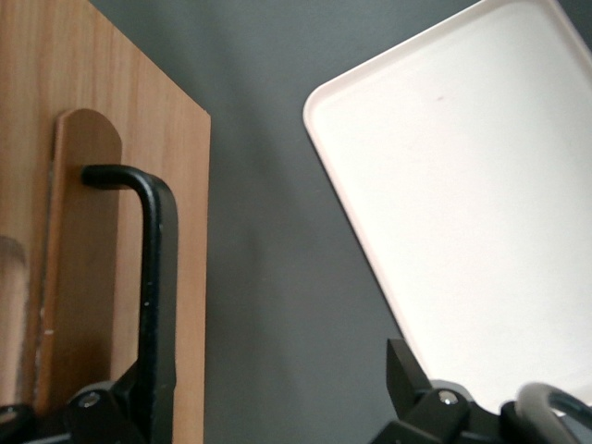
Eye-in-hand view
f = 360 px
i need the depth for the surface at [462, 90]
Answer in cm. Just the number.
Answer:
35
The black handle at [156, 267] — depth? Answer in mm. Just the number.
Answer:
121
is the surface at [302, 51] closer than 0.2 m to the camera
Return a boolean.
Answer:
false
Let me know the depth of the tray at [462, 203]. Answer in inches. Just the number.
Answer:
14
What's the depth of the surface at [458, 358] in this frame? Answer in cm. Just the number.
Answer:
33
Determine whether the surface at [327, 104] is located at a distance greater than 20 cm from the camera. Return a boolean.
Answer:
true
